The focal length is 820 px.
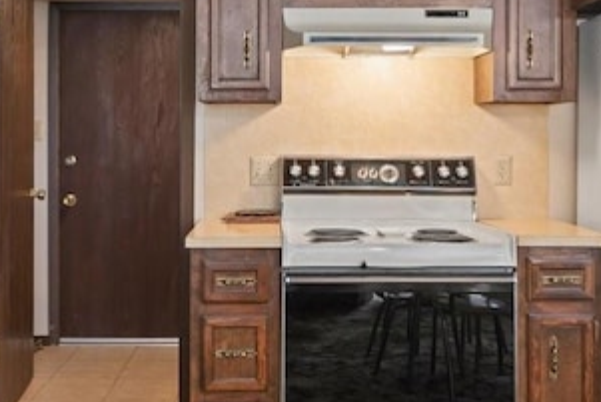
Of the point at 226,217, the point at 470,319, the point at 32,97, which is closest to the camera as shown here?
the point at 470,319

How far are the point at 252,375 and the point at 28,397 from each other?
1.68 metres

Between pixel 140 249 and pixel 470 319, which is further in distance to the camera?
pixel 140 249

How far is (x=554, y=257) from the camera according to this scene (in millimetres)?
2809

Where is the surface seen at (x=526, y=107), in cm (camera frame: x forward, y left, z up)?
(340, -94, 39)

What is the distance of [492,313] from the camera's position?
107 inches

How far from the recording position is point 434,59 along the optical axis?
11.1 ft

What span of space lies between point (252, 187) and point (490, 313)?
1.15m

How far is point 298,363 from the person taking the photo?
274cm

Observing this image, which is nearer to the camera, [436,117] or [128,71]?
[436,117]

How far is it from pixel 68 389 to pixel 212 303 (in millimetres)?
1680

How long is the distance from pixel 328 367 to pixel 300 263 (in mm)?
354

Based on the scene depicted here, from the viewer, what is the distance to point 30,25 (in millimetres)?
4039

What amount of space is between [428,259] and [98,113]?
107 inches

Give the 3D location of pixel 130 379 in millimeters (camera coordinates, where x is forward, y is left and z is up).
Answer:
(4279, 866, -900)

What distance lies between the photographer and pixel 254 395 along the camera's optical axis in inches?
111

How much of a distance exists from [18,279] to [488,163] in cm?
220

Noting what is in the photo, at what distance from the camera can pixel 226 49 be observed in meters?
3.04

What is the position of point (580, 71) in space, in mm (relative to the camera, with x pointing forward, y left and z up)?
(3180, -1098, 511)

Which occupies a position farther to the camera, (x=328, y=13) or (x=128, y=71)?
(x=128, y=71)

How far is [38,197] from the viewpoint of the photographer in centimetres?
468

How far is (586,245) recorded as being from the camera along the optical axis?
2.78 metres

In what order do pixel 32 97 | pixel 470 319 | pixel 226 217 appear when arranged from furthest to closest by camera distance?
pixel 32 97, pixel 226 217, pixel 470 319
